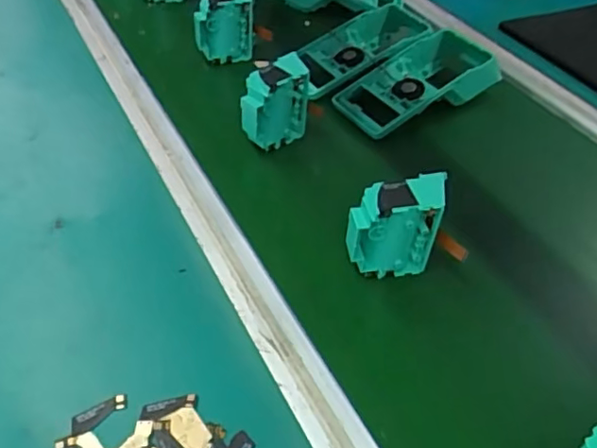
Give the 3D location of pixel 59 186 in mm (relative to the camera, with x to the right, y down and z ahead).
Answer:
(-212, -33, 518)

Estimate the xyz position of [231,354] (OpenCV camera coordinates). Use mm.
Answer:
(-46, 90, 405)

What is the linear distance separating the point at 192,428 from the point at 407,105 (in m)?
0.41

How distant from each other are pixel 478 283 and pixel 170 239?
25.7 centimetres

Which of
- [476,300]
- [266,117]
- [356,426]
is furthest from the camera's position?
[266,117]

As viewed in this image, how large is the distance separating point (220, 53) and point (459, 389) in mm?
466

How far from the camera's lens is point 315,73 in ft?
2.25

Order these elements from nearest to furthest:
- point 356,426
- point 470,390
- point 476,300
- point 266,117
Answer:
point 356,426 → point 470,390 → point 476,300 → point 266,117

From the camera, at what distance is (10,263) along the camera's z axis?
0.45 metres

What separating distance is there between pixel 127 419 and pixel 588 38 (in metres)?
0.81

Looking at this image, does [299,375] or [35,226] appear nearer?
[299,375]

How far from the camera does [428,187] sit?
44.0 centimetres

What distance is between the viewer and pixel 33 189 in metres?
0.51

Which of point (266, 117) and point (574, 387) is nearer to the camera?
point (574, 387)

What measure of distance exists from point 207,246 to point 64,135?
0.697 feet

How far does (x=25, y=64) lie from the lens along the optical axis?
2.191ft

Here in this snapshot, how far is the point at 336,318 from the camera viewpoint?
43.8cm

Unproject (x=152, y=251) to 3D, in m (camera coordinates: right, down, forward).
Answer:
(-0.117, 0.022, 0.472)

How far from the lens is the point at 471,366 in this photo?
1.429 feet

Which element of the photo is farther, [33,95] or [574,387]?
[33,95]

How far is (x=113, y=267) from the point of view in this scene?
1.511ft

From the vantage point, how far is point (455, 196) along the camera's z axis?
53.6 cm

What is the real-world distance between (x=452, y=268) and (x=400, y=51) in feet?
0.98
